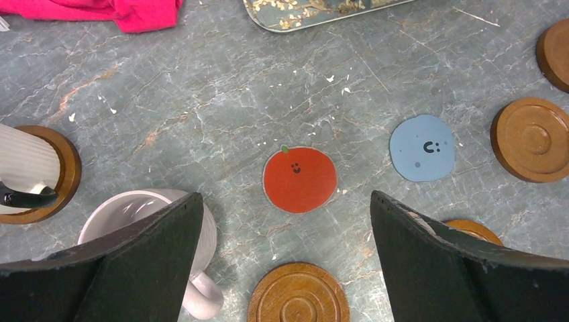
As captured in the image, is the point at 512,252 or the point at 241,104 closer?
the point at 512,252

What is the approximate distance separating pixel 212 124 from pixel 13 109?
0.231 m

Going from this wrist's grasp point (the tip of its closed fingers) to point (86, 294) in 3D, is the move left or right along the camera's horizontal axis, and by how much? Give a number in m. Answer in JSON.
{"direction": "left", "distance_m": 0.043}

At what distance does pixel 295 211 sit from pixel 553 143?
1.102 feet

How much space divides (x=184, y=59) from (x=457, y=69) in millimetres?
354

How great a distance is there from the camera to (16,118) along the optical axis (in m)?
0.336

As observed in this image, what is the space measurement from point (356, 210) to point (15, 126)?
1.341 ft

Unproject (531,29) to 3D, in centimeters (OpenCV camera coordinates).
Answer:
(33.8, -18.5, 40.1)

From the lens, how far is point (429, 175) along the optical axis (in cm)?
35.1

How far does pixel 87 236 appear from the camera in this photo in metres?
0.234

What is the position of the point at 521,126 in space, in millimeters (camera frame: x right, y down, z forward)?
(294, -45, 363)

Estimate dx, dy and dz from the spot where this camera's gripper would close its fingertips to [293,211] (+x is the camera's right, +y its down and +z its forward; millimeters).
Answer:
(7, 39, 185)

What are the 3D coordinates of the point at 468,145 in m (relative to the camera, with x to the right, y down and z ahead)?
(0.225, -0.020, 0.363)

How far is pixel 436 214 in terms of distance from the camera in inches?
13.55

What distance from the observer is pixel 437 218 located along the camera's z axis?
0.343 m

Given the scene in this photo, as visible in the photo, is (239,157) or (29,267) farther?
(239,157)

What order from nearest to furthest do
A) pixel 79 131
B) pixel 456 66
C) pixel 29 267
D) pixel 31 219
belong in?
pixel 29 267 → pixel 31 219 → pixel 79 131 → pixel 456 66

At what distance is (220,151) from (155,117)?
0.089 m

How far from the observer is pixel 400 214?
0.109 metres

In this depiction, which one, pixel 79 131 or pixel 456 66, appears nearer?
pixel 79 131

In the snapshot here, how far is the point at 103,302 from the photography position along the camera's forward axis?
6.9 cm

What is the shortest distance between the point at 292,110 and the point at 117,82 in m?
0.217

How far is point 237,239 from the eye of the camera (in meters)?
0.326

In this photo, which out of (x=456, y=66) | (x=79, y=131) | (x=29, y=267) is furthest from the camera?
(x=456, y=66)

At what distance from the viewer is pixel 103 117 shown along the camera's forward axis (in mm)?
342

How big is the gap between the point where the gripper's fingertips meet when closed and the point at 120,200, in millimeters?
167

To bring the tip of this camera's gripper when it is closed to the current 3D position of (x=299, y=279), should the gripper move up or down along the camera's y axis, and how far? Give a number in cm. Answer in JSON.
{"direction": "down", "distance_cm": 10.9}
